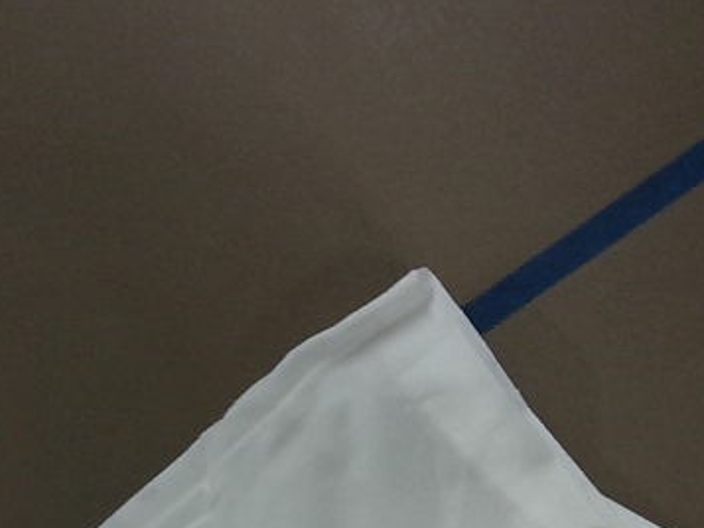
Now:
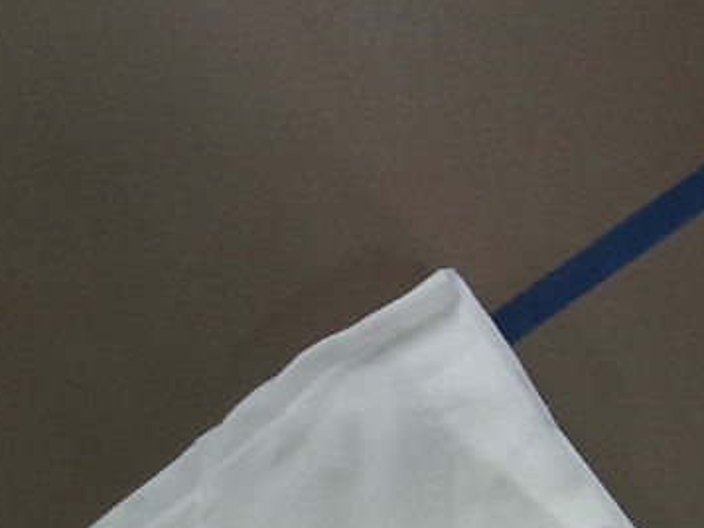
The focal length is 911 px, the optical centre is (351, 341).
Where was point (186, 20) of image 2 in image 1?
[207, 23]
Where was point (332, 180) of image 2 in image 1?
[338, 169]
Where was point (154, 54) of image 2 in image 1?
[178, 54]
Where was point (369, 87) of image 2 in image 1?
[373, 84]
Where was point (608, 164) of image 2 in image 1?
[593, 155]
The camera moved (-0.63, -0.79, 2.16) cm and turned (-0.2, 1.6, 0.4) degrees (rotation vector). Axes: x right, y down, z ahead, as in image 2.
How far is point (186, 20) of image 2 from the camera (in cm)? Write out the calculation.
In image 1: (207, 23)
Lens distortion: small
Without the rotation = (207, 23) rotated by (0.2, -1.6, -0.4) degrees = (178, 19)
Parallax in x = 178 - 186 = -8 px, too small to triangulate
Depth by eye ≈ 24.6 cm
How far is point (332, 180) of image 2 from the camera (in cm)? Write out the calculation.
In image 1: (338, 169)
Lens distortion: small
Without the rotation = (338, 169) rotated by (0.2, -1.6, -0.4) degrees = (311, 166)
Parallax in x = 311 - 332 = -21 px
Pixels from centre = 311 - 351 = -40 px
Depth = (focal length * move right - pixels from centre * move ahead) / parallax = (911 * (-0.63) - (-40) * 2.16) / (-21) = (-573.93 - (-86.4)) / (-21) = -487.53 / (-21) = 23.2 cm
